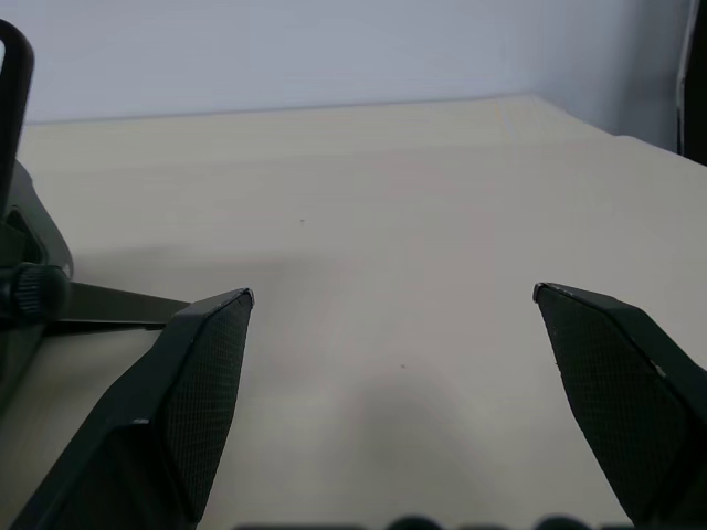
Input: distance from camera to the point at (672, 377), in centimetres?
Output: 6.3
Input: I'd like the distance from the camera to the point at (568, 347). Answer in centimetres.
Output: 9.0
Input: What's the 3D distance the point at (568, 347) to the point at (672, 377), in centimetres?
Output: 2.7
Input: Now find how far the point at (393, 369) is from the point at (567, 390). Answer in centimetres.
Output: 8.4
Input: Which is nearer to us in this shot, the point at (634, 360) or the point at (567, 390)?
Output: point at (634, 360)
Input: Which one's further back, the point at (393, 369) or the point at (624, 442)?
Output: point at (393, 369)
